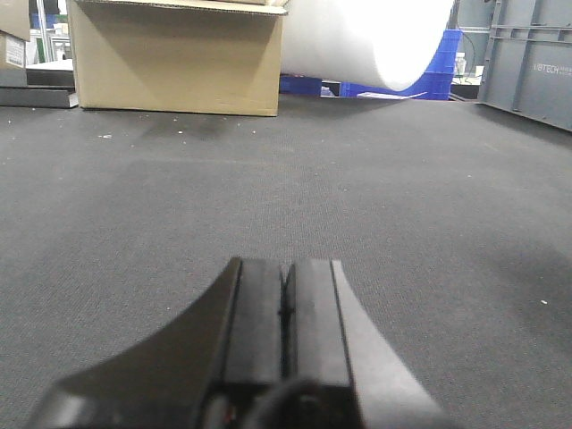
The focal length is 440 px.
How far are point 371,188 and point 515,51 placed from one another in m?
0.794

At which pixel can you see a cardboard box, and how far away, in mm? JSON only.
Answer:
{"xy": [175, 57], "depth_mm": 936}

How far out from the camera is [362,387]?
68mm

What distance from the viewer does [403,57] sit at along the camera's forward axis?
115.1 centimetres

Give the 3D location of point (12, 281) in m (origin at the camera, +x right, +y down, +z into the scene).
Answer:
(-0.210, 0.069, 0.357)

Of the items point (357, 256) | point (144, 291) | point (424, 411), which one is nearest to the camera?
point (424, 411)

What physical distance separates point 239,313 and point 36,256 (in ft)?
1.213

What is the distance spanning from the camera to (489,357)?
303mm

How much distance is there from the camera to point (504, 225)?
51.0cm

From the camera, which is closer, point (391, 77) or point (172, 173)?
point (172, 173)

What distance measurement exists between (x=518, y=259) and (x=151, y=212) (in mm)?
384

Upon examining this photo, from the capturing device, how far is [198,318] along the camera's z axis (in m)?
0.086

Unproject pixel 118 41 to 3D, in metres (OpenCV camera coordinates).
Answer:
(-0.320, -0.314, 0.911)

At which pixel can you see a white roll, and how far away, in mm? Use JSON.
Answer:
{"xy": [375, 41], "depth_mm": 1033}

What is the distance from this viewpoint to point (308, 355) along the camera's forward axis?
0.250ft

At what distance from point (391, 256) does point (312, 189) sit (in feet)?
0.609

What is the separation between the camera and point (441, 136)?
2.989ft

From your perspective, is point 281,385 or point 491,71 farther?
point 491,71

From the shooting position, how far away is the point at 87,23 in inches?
35.14
